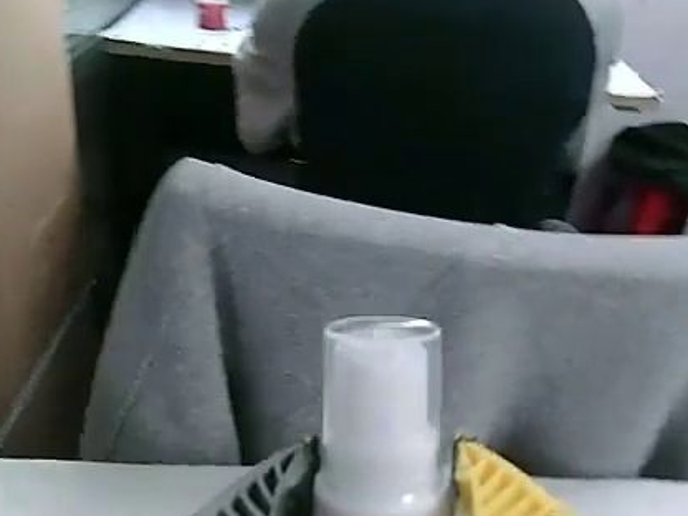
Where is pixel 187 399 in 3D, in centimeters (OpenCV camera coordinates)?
(-11.1, 10.1, 53.6)

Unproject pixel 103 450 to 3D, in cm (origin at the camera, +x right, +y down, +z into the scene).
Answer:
(-17.7, 14.3, 56.1)

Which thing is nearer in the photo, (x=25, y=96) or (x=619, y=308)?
(x=619, y=308)

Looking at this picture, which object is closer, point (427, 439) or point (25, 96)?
point (427, 439)

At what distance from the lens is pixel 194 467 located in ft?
1.727

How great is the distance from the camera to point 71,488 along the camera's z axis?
507 mm

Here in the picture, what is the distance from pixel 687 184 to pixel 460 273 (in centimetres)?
125.4

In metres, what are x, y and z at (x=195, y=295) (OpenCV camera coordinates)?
(-0.098, 0.025, 0.506)

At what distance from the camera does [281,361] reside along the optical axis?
1.713 ft

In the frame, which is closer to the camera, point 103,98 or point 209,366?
point 209,366

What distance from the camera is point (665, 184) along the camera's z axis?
157.5cm

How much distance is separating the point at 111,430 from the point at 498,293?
300 mm

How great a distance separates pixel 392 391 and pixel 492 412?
432 millimetres

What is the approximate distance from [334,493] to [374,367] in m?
0.022

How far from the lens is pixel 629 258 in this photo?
48.3 cm

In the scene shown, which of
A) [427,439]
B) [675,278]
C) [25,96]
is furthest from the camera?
[25,96]

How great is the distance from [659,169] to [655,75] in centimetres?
60.6

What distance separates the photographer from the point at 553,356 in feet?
1.655

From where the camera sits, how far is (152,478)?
0.516m

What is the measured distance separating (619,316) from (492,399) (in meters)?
0.106

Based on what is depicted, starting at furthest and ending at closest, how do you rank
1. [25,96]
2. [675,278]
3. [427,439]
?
[25,96]
[675,278]
[427,439]

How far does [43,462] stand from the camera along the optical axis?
52.6 cm

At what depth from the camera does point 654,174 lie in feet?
5.266
